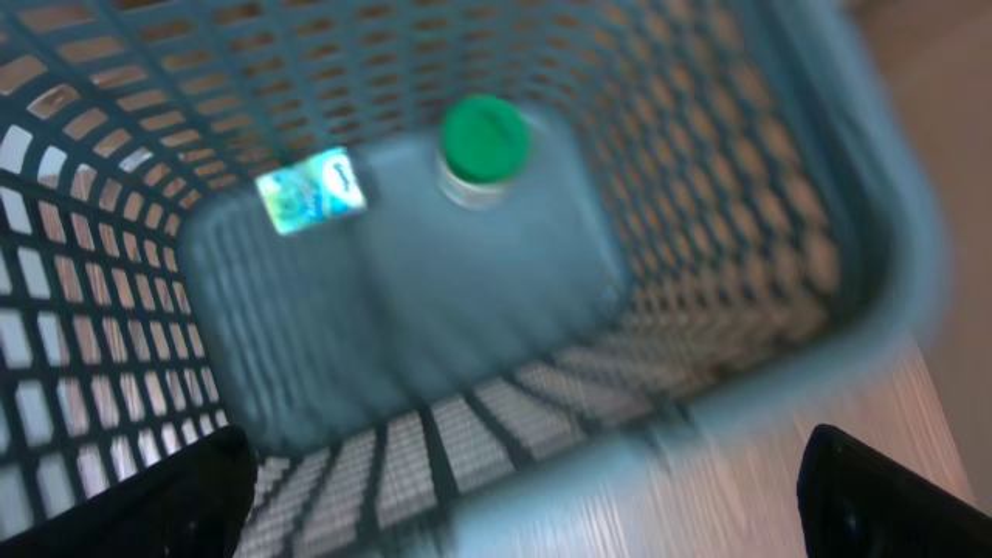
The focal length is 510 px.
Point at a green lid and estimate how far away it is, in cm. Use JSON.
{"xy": [484, 129], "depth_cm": 38.1}
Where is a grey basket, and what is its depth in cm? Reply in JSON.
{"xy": [171, 95], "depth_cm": 29.7}
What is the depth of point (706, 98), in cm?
30.5
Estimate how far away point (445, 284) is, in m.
0.44
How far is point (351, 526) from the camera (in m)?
0.22
